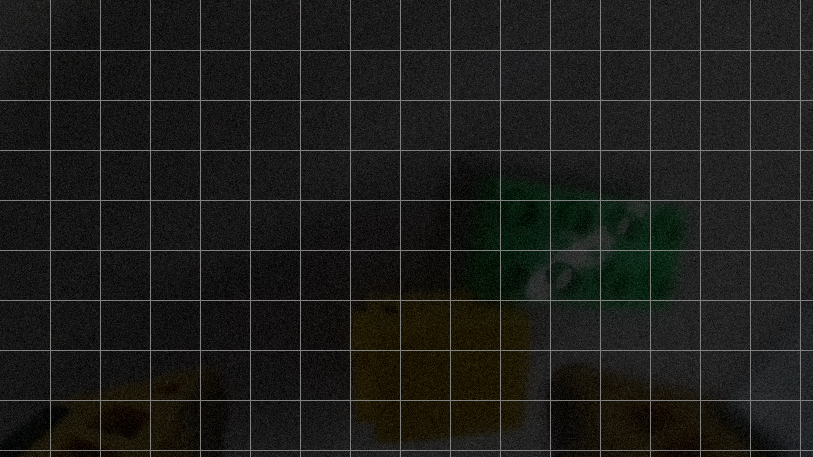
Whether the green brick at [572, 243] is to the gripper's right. Yes.
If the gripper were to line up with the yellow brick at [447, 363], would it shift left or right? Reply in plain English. Horizontally, the yellow brick at [447, 363] is offset from the gripper to the right.
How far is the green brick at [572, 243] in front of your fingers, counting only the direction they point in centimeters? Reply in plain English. Ignoring sideways offset, the green brick at [572, 243] is ahead of the fingertips along the tool axis by 3.5 cm.
